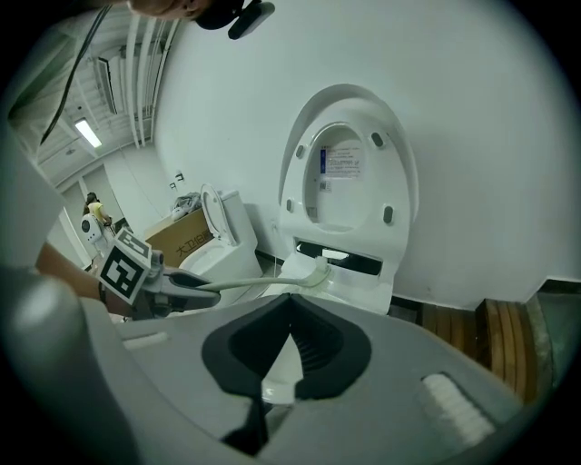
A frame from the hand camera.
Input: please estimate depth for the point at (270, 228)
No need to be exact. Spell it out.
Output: Nine hundred eighteen millimetres
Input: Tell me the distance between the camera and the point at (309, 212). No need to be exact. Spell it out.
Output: Four hundred seventy-six millimetres
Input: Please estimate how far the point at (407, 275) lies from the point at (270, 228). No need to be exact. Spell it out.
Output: Eight hundred eleven millimetres
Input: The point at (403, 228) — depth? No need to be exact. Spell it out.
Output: Two hundred fifty-two millimetres
